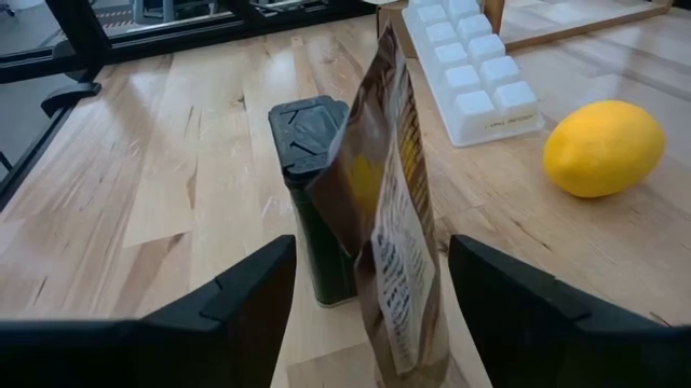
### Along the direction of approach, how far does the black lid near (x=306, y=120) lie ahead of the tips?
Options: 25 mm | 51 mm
51 mm

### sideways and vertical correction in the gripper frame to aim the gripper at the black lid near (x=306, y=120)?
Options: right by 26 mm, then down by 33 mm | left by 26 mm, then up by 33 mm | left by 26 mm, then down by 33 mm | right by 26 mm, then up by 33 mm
left by 26 mm, then up by 33 mm

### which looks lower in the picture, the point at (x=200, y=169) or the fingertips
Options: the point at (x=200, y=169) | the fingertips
the fingertips

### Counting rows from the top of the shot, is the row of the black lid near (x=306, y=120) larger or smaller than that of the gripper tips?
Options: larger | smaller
smaller

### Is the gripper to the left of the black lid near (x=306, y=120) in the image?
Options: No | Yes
No

